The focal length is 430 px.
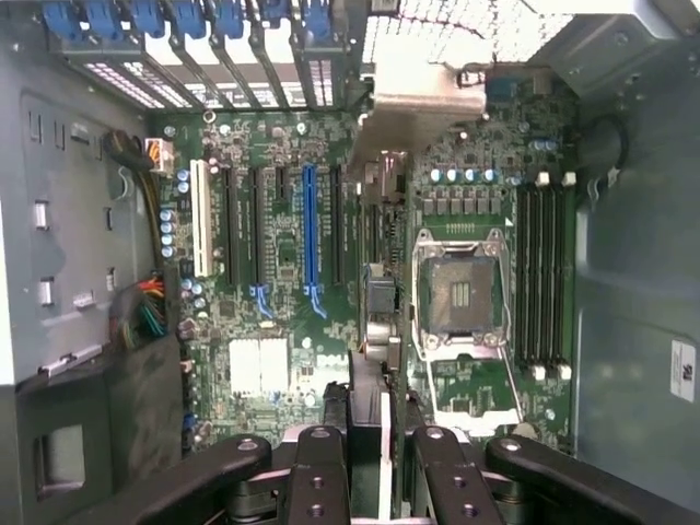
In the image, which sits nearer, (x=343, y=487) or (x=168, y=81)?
(x=343, y=487)

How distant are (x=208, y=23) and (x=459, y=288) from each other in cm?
24.2

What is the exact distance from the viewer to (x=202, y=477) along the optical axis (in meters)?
0.086

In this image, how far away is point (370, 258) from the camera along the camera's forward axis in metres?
0.330

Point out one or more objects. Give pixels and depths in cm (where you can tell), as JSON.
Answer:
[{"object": "processor socket", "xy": [459, 291], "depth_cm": 33.6}, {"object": "gpu", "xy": [378, 317]}]

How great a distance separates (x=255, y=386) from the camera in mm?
334

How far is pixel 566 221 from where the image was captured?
0.334 meters

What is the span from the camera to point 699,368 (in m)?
0.218

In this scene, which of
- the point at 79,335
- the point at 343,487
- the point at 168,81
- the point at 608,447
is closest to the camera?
the point at 343,487

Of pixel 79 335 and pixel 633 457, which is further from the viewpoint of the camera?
pixel 633 457

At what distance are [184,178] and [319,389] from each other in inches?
7.60

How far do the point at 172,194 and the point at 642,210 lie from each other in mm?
322

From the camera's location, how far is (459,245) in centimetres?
33.2

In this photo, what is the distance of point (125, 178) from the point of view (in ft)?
0.923

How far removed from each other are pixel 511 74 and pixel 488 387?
9.36 inches

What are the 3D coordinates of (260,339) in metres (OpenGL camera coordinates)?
(-0.069, -0.056, -0.335)

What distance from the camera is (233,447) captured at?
0.097 m

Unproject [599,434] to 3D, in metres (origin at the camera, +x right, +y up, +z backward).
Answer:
(0.181, -0.121, -0.307)
